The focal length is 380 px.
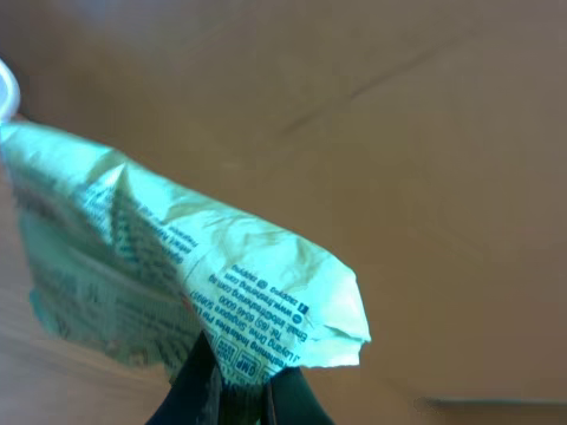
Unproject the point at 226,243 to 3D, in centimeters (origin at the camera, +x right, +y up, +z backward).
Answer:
(-1.2, -0.7, -8.1)

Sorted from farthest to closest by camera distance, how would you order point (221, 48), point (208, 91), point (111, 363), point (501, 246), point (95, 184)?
1. point (501, 246)
2. point (111, 363)
3. point (208, 91)
4. point (221, 48)
5. point (95, 184)

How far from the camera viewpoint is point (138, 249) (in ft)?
0.290

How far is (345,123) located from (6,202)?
263 millimetres

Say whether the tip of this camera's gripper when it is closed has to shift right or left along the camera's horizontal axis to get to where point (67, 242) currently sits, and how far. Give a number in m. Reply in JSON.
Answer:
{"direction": "left", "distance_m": 0.050}

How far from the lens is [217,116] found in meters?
0.294

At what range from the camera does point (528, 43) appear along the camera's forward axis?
221 mm

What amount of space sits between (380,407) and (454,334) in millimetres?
190

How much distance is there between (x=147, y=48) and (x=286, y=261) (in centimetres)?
23.3

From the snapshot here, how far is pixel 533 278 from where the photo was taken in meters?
0.399

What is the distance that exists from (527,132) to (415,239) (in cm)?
14.1

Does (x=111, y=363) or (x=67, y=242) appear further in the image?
(x=111, y=363)

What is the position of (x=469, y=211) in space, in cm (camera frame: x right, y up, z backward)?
(15.6, 0.1, -33.6)

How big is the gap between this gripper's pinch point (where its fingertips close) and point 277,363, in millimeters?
24

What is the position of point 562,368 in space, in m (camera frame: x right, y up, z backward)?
(0.377, -0.212, -0.547)

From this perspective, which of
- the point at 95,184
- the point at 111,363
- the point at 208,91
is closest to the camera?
the point at 95,184

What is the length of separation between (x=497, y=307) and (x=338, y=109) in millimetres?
330

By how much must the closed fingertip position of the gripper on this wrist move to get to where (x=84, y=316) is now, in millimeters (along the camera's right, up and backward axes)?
(-50, 4, -13)

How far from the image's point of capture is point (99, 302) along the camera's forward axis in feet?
0.336

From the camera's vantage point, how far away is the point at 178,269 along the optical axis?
0.261 feet

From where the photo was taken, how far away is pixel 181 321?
91 mm

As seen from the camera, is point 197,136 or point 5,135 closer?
point 5,135

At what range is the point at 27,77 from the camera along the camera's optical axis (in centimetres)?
28.7

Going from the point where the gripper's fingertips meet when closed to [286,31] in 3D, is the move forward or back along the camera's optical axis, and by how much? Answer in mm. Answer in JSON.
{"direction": "forward", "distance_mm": 139}

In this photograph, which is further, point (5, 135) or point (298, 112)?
point (298, 112)

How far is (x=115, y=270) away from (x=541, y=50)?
0.820ft

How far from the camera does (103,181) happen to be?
9.0cm
